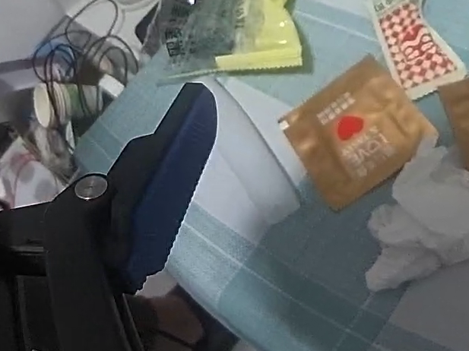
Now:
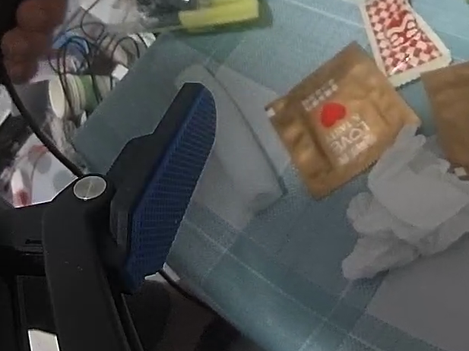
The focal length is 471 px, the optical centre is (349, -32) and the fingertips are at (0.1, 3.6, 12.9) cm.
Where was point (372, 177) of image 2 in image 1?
[396, 188]
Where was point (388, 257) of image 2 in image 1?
[413, 267]
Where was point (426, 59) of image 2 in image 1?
[442, 72]
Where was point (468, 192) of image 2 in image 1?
out of view
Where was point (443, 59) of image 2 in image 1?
[458, 73]
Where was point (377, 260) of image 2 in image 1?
[402, 270]
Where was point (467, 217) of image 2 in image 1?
out of view
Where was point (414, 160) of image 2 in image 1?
[436, 171]
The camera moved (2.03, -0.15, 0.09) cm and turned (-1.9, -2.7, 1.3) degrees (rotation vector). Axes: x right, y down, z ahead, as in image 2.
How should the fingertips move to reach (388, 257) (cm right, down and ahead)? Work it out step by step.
Match in image 1: (413, 267)
Lens distortion: too large to triangulate
Depth by eye ≈ 16.3 cm
Right of the camera ≈ 1.5 cm
Down from the camera ≈ 11.6 cm
Offset = (right, down, depth) - fingertips = (1.5, 11.6, 16.3) - (0.1, 3.6, 12.9) = (1.4, 8.0, 3.4) cm
Would the fingertips close on that exact spot? no
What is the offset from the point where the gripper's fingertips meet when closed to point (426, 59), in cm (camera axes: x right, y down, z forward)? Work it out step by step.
Match in image 1: (442, 72)
Lens distortion: small
With the camera's turn undone = (442, 72) rotated by (1.9, 2.7, -1.3) degrees = (467, 54)
Parallax in x = 467 - 426 = 41 px
Pixels from centre = 467 - 349 = 118 px
Depth = (focal length × move right - pixels from centre × move ahead) / parallax = (471 × 2.03 - 118 × 0.09) / 41 = (956.13 - 10.62) / 41 = 945.51 / 41 = 23.1 cm
Right of the camera = (x - centre x) × depth / focal length = (426 - 349) × 23.1 / 471 = 3.8 cm
Down from the camera = (y - centre y) × depth / focal length = (59 - (-32)) × 23.1 / 471 = 4.5 cm
Offset = (right, down, depth) - fingertips = (3.8, 4.5, 23.1) - (0.1, 3.6, 12.9) = (3.7, 0.9, 10.2) cm
Would the fingertips close on that exact spot? no
